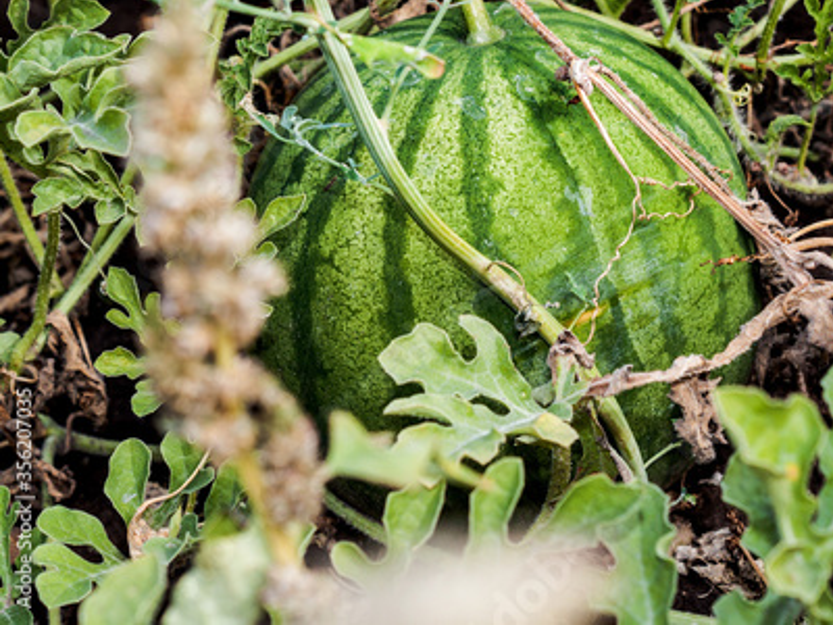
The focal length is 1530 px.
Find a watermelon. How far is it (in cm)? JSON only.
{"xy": [507, 213], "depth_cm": 73.7}
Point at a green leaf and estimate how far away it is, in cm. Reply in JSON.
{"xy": [557, 536], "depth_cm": 60.4}
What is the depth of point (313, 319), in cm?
76.6
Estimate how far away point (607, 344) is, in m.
0.750
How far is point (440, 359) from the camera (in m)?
0.687
